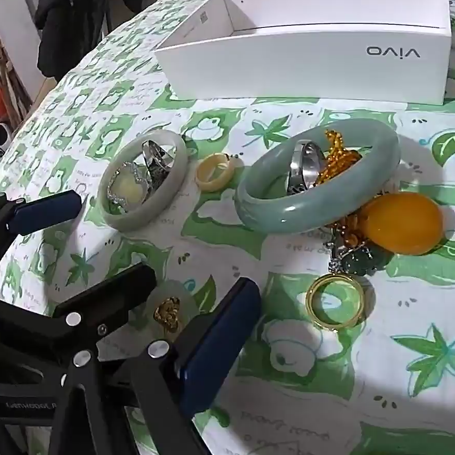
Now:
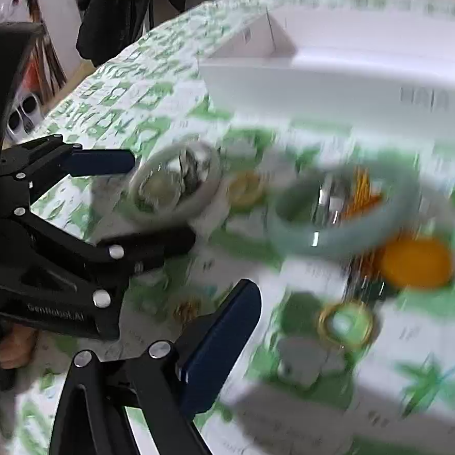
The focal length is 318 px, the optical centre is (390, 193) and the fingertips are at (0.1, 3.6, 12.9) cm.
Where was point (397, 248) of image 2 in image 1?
[381, 212]
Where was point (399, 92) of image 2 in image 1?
[366, 48]
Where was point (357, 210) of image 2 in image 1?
[332, 175]
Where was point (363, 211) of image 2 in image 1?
[339, 174]
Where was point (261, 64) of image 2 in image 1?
[218, 40]
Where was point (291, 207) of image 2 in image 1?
[262, 182]
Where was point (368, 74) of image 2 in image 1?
[331, 32]
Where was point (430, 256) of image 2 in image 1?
[418, 217]
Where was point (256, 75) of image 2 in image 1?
[214, 51]
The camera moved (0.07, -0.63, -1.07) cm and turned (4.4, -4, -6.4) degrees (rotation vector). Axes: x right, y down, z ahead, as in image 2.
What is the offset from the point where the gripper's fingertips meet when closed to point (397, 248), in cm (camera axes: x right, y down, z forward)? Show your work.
In image 1: (381, 212)
Lens distortion: too large to triangulate
Depth ≈ 12.7 cm
Right of the camera = (x - centre x) · depth / focal length = (397 - 390) · 12.7 / 318 = 0.3 cm
Down from the camera = (y - centre y) · depth / focal length = (248 - 193) · 12.7 / 318 = 2.2 cm
From the fingertips = (right, down, depth) - fingertips = (0.3, 2.2, 12.7) - (0.1, 3.6, 12.9) = (0.2, -1.4, -0.2) cm
Between the fingers? maybe
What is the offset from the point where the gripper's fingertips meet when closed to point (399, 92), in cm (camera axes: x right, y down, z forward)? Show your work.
In image 1: (366, 48)
Lens distortion: too large to triangulate
Depth ≈ 16.3 cm
Right of the camera ≈ 0.5 cm
Down from the camera ≈ -5.4 cm
From the fingertips = (right, down, depth) - fingertips = (0.5, -5.4, 16.3) - (0.1, 3.6, 12.9) = (0.4, -9.0, 3.4) cm
Between the fingers? no
